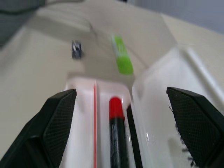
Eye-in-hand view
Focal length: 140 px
depth of the green highlighter at (122, 54)
[cm] Reply in plain English.
About 27.6 cm.
How much more distant than the point at (106, 155) is the point at (75, 50)? [cm] Reply in plain English.
Something like 7.8 cm.
Is the point at (76, 49) farther from the camera than the point at (192, 123), or is it the other way around? Reply in plain English.
I'd go with the point at (76, 49).
Need depth of the point at (88, 42) from the camera. [cm] Reply in plain English.
Roughly 29.0 cm.
